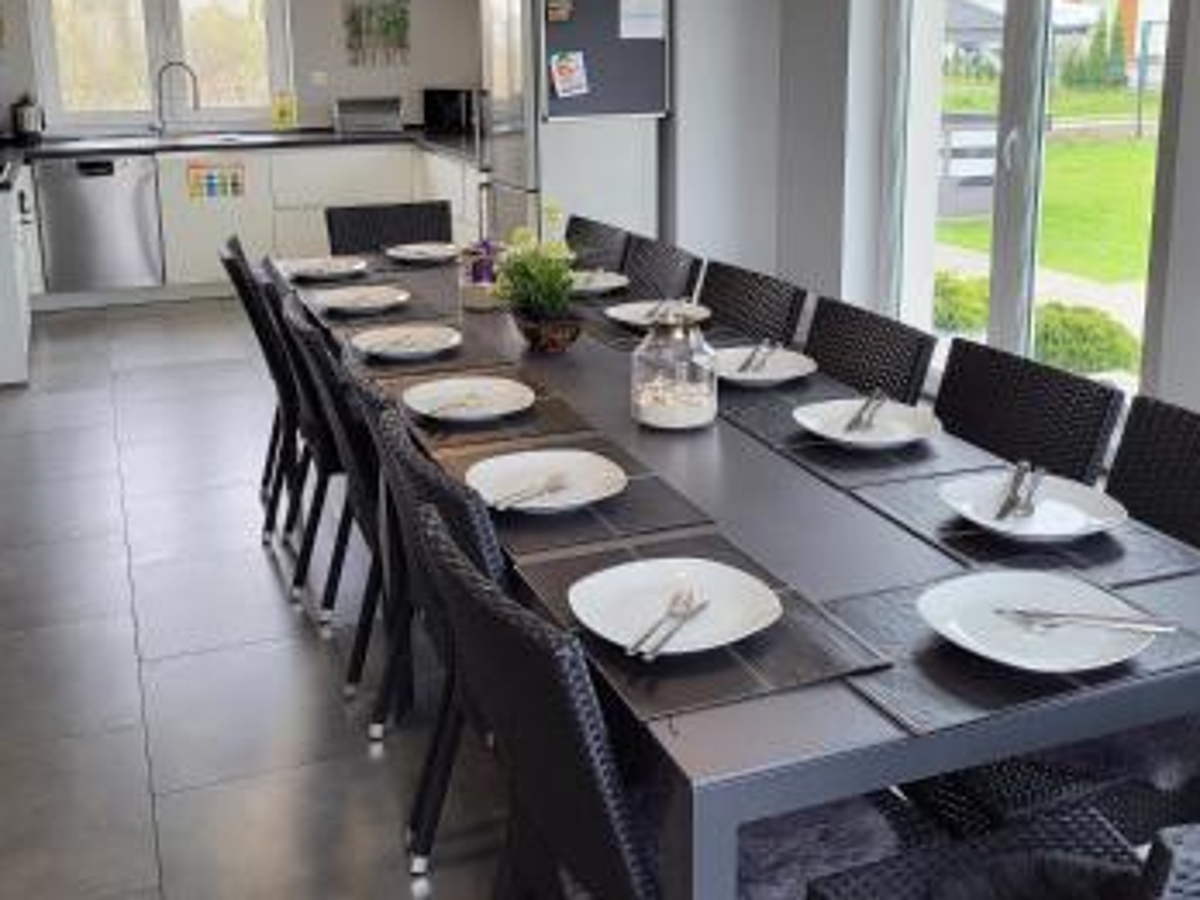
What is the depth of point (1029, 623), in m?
1.58
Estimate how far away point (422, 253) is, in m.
4.17
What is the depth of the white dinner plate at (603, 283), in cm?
369.6
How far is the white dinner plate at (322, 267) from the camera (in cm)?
391.7
